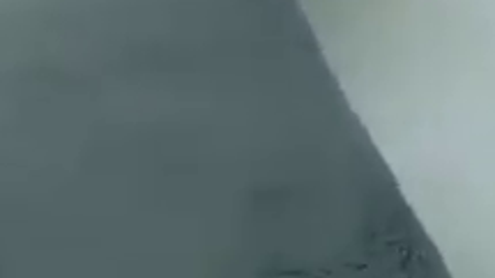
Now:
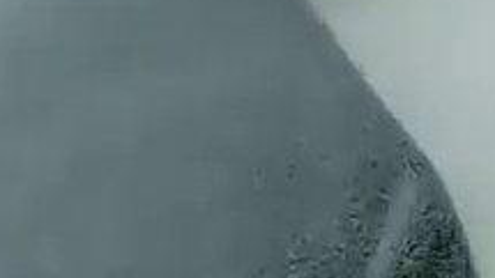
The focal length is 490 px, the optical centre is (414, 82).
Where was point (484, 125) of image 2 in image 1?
[463, 187]
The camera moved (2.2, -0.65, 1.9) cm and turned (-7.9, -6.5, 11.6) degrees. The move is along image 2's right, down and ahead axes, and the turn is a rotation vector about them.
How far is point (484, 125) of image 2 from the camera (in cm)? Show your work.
Same point in image 1: (463, 187)
Lens distortion: small
With the camera's turn undone = (463, 187) rotated by (7.9, 6.5, -11.6) degrees = (532, 102)
Shift in x = 532 - 484 = 48 px
Pixels from centre = 532 - 414 = 118 px
Depth = (focal length × move right - pixels from centre × move ahead) / shift = (490 × 2.2 - 118 × 1.9) / 48 = (1078 - 224.2) / 48 = 853.8 / 48 = 17.8 cm
